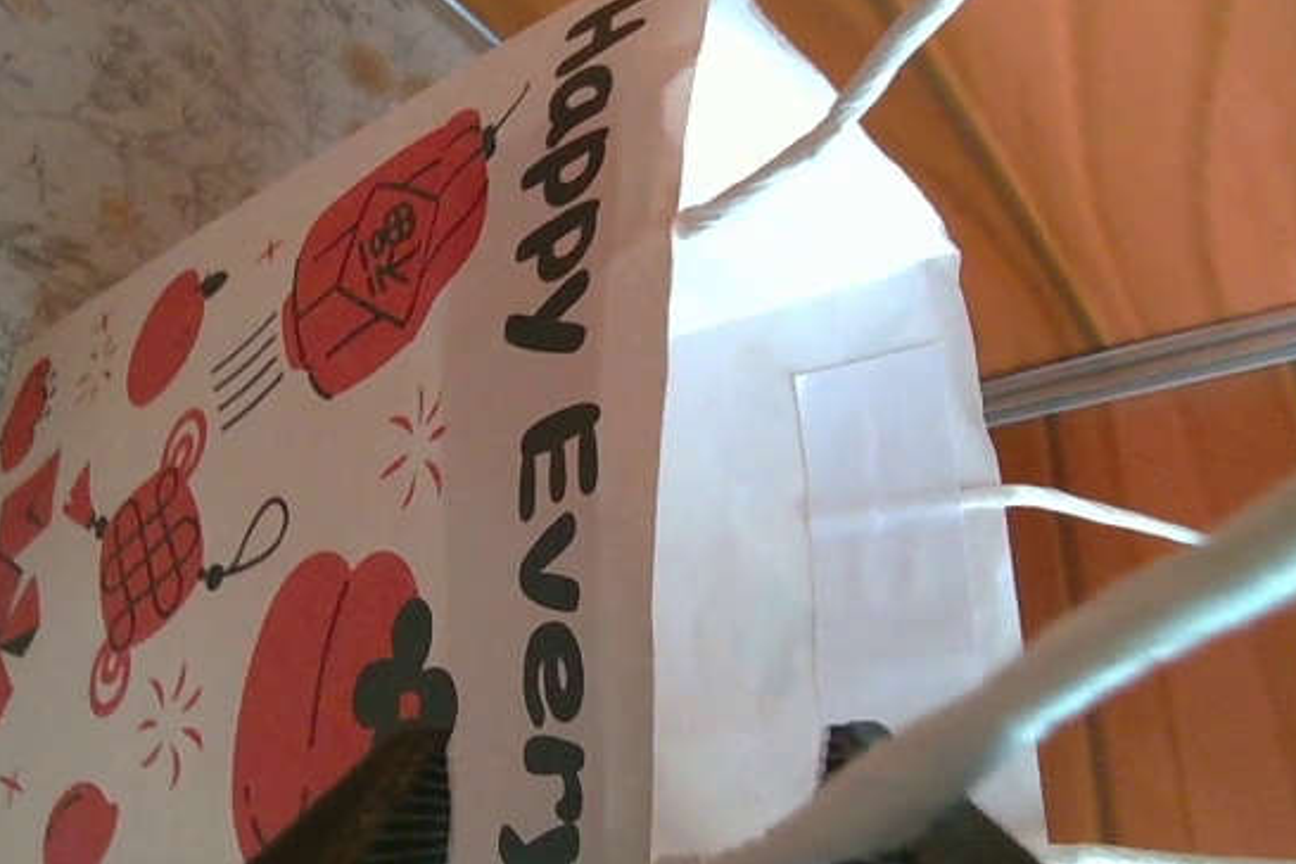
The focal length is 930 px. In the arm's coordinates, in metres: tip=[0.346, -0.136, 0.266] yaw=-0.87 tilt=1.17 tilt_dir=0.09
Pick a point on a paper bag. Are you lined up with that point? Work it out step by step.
Paper bag: pixel (440, 447)
Where the gripper would land if lowered vertically: (605, 766)
Error right in the picture ≈ 0.002 m
Error up in the picture ≈ 0.046 m
Picture right, in the arm's axes = (cos(yaw), sin(yaw)) = (cos(-0.87), sin(-0.87)) = (0.645, -0.764)
Picture up, in the arm's axes = (-sin(yaw), cos(yaw)) = (0.764, 0.645)
Move = error right * picture right + error up * picture up = 0.002 * (0.645, -0.764) + 0.046 * (0.764, 0.645) = (0.036, 0.028) m
Goal = tip + move = (0.346, -0.136) + (0.036, 0.028) = (0.382, -0.108) m
Distance to move = sqrt(0.036^2 + 0.028^2) = 0.046 m
Lined up (within 0.02 m)? 0.046 >= 0.02, so no
